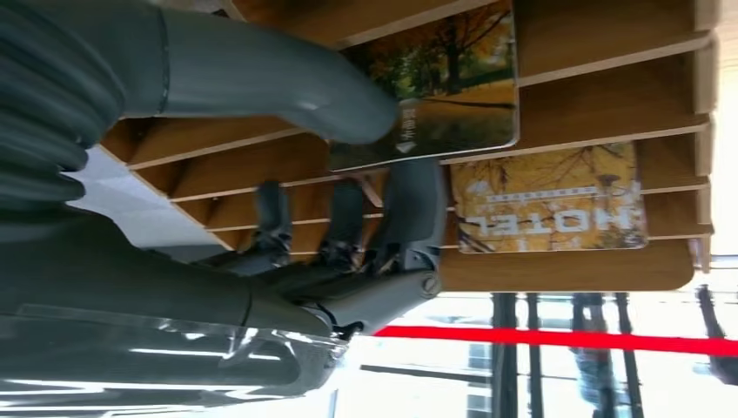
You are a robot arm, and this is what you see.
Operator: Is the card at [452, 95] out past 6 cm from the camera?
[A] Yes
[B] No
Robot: A
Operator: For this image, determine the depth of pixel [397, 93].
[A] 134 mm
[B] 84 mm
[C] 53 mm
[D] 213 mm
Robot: A
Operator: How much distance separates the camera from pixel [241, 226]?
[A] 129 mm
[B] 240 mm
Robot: B
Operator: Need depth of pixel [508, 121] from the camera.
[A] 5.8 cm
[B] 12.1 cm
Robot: B
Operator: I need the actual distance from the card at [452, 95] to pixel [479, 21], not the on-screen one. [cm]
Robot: 2.3 cm
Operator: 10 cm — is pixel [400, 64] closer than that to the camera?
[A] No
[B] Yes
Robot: A
